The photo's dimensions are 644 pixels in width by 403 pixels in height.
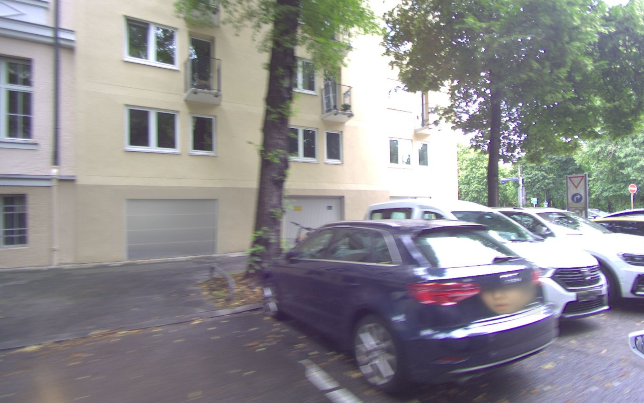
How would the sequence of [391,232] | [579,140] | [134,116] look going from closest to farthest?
1. [391,232]
2. [579,140]
3. [134,116]

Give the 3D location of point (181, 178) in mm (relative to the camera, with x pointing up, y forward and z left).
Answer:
(859, 11406, 4947)

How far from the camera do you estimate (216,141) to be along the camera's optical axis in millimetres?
12026

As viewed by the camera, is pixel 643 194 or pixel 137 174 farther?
pixel 643 194

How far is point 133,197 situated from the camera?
1085 cm

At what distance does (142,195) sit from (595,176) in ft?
202

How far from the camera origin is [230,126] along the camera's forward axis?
40.3 feet

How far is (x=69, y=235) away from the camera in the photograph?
9880 millimetres

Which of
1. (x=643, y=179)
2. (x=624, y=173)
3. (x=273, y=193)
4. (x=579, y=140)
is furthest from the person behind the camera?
(x=624, y=173)

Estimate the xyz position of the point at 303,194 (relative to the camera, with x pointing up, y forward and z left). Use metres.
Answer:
(0.39, 13.82, 0.88)

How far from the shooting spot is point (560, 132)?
1046 centimetres

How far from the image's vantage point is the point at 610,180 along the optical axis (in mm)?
48275

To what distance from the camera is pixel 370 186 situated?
15.5m

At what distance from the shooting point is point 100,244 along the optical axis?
10.2m

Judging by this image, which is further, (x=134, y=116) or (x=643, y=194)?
(x=643, y=194)

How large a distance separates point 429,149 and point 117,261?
14739 mm

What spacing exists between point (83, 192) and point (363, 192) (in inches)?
416

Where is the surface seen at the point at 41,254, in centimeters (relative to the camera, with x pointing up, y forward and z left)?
(-139, 953, 816)

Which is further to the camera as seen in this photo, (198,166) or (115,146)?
(198,166)

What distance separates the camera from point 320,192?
14.2 metres

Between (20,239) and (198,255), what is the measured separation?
15.7 ft

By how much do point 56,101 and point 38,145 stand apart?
1348 millimetres

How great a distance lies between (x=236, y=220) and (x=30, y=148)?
20.5 ft
